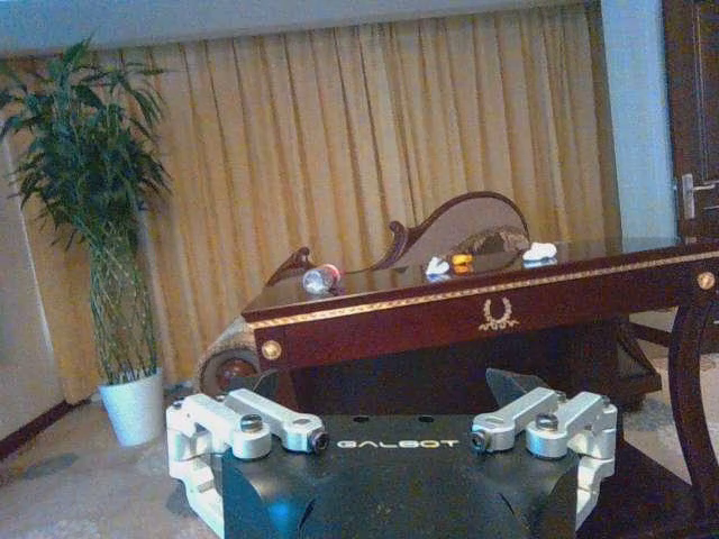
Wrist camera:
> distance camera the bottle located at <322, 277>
111 centimetres
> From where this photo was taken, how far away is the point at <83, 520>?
173 centimetres
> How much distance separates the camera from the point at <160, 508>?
173 centimetres
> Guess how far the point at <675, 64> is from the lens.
233 centimetres
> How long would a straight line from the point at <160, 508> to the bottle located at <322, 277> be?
131 centimetres
